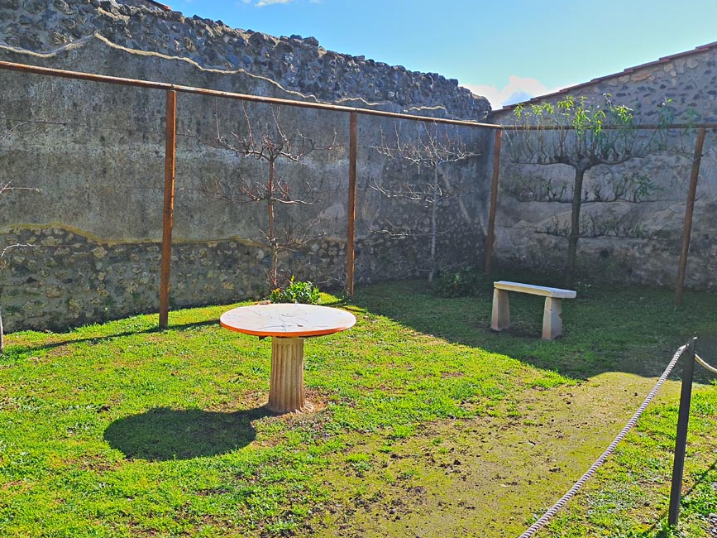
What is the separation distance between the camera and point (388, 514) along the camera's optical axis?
12.1 feet

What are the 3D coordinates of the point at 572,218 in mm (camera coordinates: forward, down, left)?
(10076, -816, -3496)

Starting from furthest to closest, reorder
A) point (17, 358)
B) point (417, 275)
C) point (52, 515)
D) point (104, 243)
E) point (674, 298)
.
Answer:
point (417, 275) > point (674, 298) > point (104, 243) > point (17, 358) > point (52, 515)

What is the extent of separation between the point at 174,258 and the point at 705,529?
22.2 ft

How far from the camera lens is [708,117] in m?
9.82

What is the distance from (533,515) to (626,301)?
7.06 m

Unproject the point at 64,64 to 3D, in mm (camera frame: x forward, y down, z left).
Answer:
(7188, -2315, 3318)

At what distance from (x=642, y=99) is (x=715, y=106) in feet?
3.74

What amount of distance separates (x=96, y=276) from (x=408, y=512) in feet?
17.8

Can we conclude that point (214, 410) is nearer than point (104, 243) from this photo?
Yes

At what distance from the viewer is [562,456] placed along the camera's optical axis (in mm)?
4465

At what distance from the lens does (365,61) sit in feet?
34.4

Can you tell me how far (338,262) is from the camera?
33.5 ft

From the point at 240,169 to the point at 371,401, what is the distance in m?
4.56

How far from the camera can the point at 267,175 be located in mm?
9092

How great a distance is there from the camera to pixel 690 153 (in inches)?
394

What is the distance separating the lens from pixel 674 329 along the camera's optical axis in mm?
8230

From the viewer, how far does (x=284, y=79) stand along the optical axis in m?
9.31

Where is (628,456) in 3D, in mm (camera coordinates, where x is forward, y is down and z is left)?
(4392, 1341, -1937)

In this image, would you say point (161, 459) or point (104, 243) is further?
point (104, 243)

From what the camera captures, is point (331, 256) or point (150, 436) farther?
point (331, 256)

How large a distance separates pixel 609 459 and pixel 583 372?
7.15ft

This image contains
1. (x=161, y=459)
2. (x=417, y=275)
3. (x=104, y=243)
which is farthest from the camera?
(x=417, y=275)
